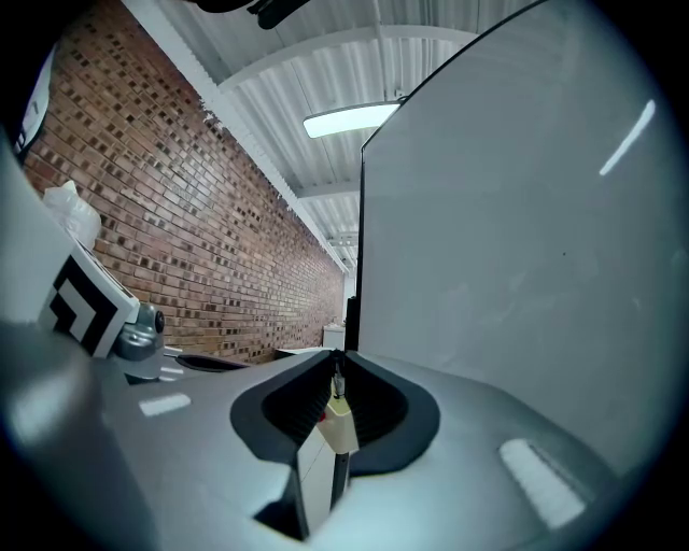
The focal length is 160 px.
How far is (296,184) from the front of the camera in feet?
7.668

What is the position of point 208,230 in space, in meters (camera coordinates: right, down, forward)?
(-1.015, -0.310, 0.986)

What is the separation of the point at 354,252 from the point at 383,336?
4.219 m

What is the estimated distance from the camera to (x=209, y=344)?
0.957m

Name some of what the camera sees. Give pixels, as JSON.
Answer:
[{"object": "marker", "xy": [336, 428]}]

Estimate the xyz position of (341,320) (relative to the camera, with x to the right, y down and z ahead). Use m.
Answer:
(-0.080, 1.474, 4.885)

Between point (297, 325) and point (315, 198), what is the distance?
196.9 centimetres

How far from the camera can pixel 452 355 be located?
17.9cm

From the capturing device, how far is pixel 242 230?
4.382 ft

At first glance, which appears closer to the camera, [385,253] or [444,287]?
[444,287]

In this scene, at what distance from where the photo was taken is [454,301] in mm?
196

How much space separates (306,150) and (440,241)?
2.229 meters

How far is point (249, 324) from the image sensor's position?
139.4 centimetres

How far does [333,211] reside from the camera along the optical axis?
3.034 metres

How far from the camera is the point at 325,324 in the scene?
3.551 metres

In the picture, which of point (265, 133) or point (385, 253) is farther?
point (265, 133)

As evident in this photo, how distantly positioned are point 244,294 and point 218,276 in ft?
1.112

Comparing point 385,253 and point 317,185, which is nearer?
point 385,253
